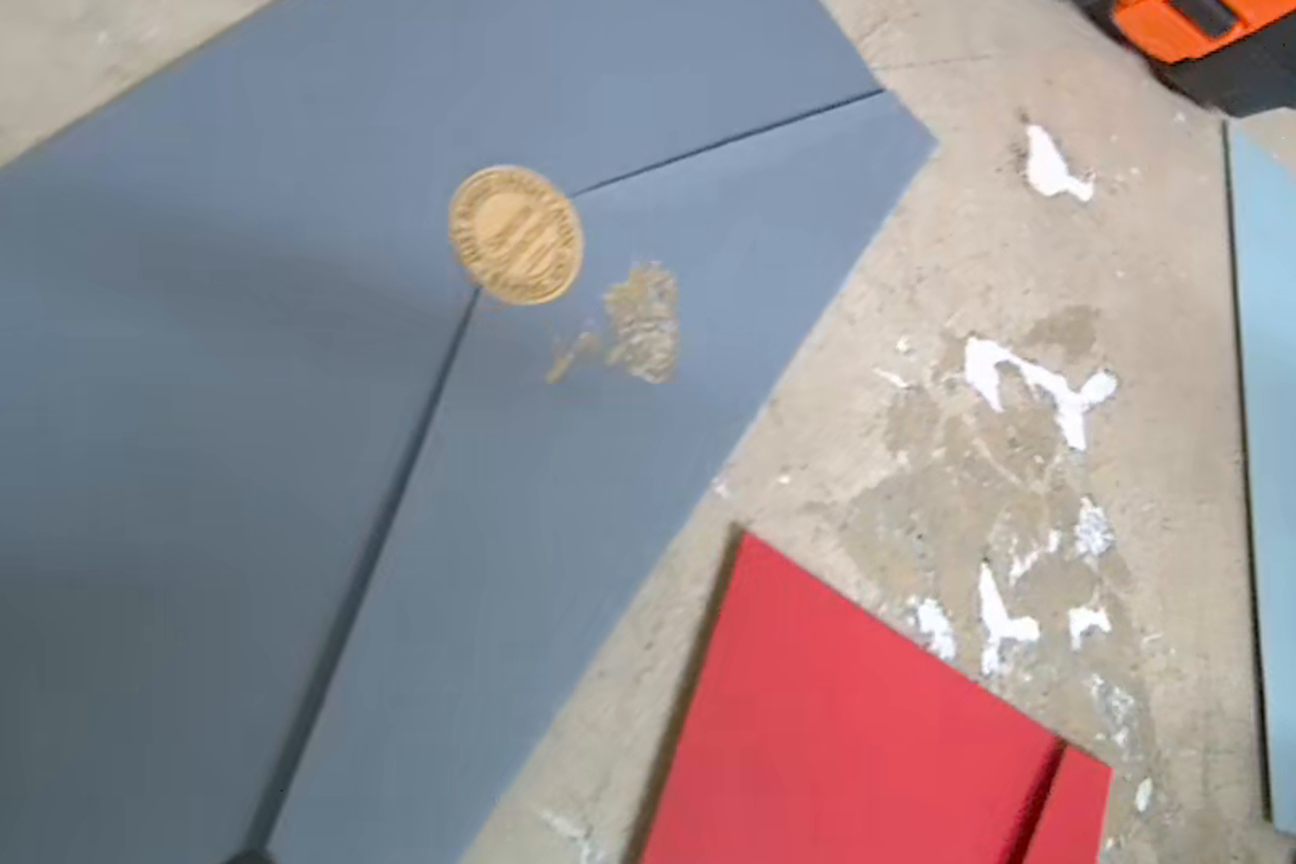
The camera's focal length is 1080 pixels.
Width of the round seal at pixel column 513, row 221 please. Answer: 2.4cm
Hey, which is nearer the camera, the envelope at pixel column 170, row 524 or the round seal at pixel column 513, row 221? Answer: the envelope
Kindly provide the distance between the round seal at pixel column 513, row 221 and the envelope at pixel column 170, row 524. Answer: 7.2cm
